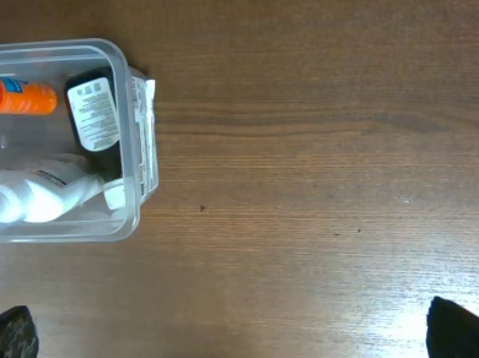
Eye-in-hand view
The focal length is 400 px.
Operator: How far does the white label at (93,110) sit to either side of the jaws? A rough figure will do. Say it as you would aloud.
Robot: Ninety-seven millimetres left
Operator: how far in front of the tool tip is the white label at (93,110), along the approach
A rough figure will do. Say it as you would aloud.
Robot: Two hundred thirty-five millimetres
